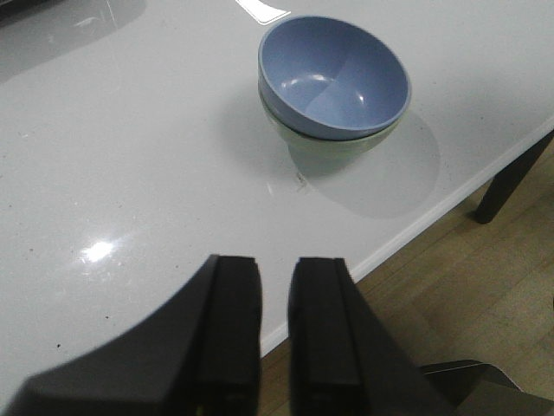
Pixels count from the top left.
### Check whether the distance from the camera to the spot at pixel [370, 97] is below 31 in. Return a boolean.
true

### What's the distance to the spot at pixel [338, 114] from the camera position, in inches?
16.0

### Determine whether the spot at pixel [66, 273] or the spot at pixel [256, 35] is closer to the camera.
spot at pixel [66, 273]

### distance camera the spot at pixel [15, 373]
Measure in inches.
12.0

### How far is the spot at pixel [318, 196] from where the picture was taken, in inches?
14.9

### Estimate the real-world distance between the spot at pixel [15, 373] and the spot at pixel [66, 273]. Measure in inches.
3.0

### Please give distance of the spot at pixel [363, 142] from the spot at pixel [370, 97]. Measure in inches.
3.0

